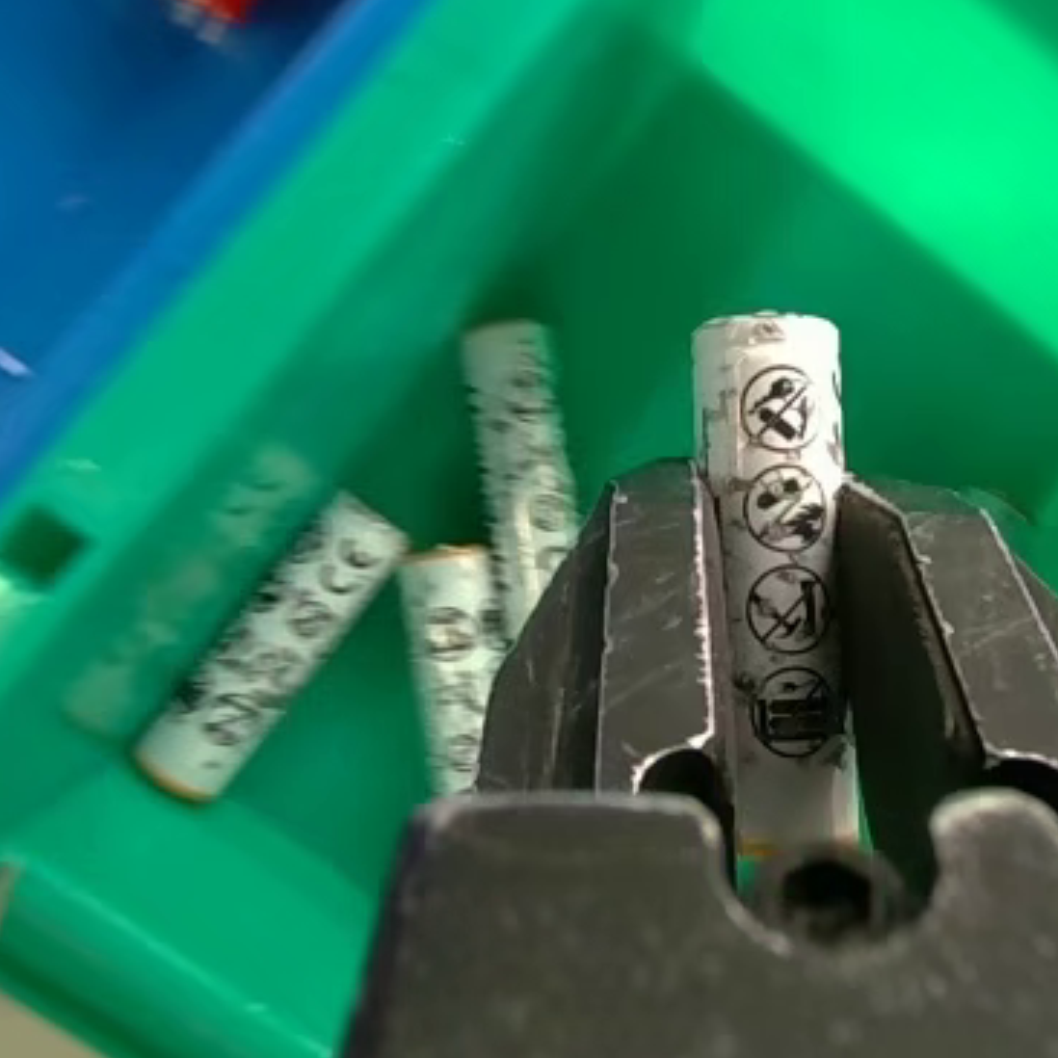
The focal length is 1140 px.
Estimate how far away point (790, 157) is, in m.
0.18
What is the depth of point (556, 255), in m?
0.18
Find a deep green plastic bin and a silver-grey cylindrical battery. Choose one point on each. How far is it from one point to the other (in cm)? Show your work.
Deep green plastic bin: pixel (802, 47), depth: about 15.8 cm
Silver-grey cylindrical battery: pixel (507, 357), depth: about 16.7 cm
Gap across the image: about 6.0 cm
Depth gap = 16.7 - 15.8 = 0.9 cm
Straight-line distance = sqrt(gap across the image^2 + depth gap^2) = sqrt(6.0^2 + 0.9^2) = 6.1 cm
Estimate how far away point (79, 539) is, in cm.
9.9
